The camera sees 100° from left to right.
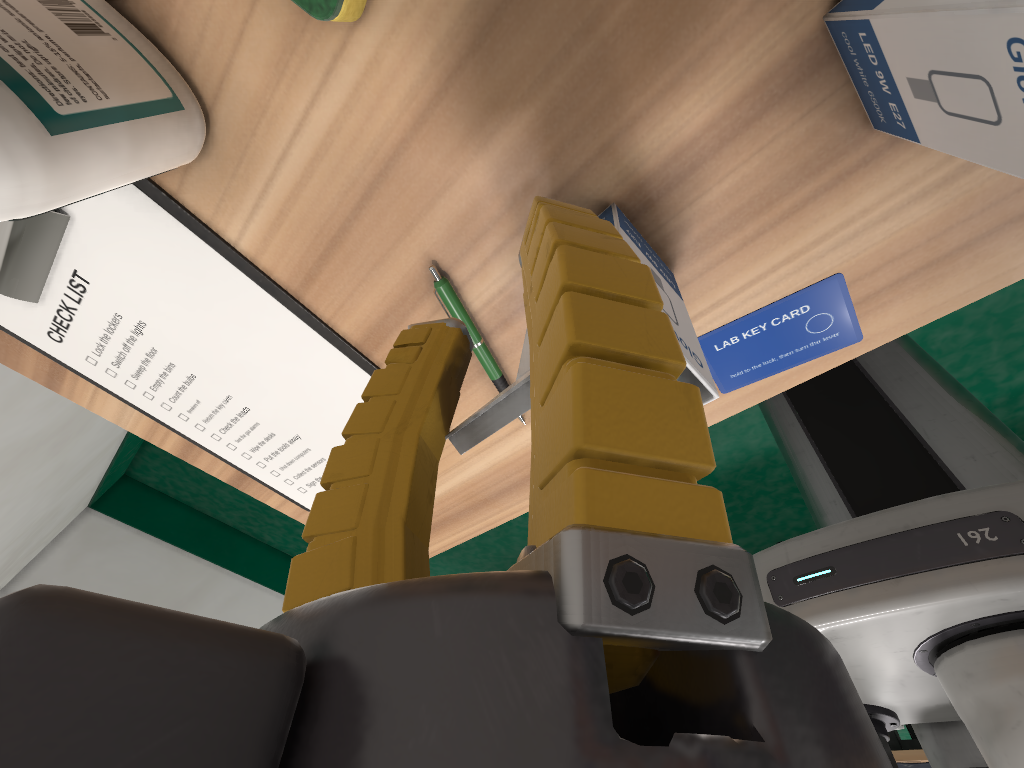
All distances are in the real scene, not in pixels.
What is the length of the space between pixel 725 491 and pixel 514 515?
5.141 ft

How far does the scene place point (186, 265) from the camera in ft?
0.926

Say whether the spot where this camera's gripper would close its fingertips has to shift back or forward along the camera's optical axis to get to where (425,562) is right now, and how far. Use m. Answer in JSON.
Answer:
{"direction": "back", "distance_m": 0.045}

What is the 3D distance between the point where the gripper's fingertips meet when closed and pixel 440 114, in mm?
142

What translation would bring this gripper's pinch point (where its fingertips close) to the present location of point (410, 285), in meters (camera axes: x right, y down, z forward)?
(-0.070, -0.044, 0.137)

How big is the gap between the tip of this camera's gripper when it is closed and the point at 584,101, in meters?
0.135

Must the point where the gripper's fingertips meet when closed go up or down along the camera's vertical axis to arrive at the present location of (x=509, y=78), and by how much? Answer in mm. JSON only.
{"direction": "up", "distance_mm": 124}

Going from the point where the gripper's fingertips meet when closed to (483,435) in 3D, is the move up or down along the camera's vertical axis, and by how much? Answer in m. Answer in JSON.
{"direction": "down", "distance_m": 0.033}

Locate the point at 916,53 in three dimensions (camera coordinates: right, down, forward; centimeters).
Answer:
(13.0, -10.6, 13.7)

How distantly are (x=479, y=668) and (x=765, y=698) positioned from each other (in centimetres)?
2.4

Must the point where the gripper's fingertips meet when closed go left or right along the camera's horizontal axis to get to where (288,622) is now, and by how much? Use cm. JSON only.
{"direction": "left", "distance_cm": 2.7}

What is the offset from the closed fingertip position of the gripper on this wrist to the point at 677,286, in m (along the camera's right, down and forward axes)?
(0.087, -0.034, 0.093)

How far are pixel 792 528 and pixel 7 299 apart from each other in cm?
225.9

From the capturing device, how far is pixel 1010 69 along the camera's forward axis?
0.358 ft

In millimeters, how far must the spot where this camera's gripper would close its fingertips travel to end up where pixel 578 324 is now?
84

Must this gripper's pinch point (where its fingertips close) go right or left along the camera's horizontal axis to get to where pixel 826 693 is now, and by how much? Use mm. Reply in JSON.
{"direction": "right", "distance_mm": 26}

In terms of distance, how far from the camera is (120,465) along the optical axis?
191.4 centimetres

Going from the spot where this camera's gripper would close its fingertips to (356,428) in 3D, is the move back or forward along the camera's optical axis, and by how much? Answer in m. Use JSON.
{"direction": "back", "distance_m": 0.026}

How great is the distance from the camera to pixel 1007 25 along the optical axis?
10.2 cm

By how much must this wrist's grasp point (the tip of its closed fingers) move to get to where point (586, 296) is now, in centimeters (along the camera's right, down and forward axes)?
(0.7, 0.7, -7.8)
